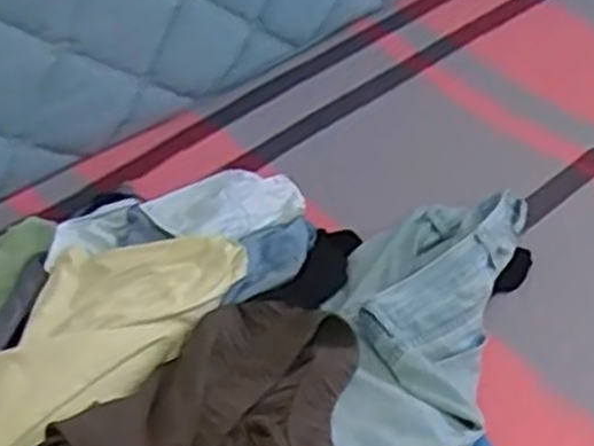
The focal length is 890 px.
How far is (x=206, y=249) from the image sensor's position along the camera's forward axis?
1.023 meters

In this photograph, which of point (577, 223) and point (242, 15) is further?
point (242, 15)

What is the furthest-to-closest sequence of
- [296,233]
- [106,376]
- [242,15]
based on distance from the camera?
[242,15] → [296,233] → [106,376]

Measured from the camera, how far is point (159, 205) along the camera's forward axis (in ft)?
3.710

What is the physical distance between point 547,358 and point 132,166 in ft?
2.111

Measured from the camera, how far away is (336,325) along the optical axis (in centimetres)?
100.5

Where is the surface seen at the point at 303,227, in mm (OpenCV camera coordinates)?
(8, 6, 1119)

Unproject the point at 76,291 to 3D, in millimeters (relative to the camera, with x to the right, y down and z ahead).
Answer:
(-248, 78, 1004)

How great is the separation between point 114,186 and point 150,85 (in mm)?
155

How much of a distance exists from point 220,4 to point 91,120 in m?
0.252

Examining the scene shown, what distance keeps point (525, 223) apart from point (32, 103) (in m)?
0.678

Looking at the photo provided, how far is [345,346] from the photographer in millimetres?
999

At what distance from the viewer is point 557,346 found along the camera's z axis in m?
1.098

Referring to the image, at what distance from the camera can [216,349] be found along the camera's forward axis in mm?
923

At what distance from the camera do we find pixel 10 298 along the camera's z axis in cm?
105.1

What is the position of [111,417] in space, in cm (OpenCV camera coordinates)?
(-18.6, 19.6, 88.9)

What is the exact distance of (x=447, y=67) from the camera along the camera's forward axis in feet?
4.755

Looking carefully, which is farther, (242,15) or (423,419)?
(242,15)

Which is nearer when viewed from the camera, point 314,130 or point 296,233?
point 296,233

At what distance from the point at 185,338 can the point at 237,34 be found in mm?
561

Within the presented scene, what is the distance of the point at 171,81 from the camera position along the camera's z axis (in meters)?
1.325

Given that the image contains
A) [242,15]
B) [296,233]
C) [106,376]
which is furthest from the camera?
[242,15]

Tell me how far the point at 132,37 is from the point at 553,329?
2.257ft
